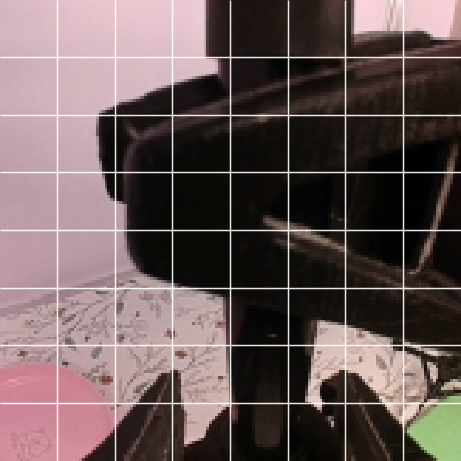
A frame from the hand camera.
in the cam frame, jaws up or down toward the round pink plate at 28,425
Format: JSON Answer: {"estimate": "down"}
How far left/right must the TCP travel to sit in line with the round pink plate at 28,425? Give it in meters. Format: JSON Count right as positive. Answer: {"right_m": -0.258}
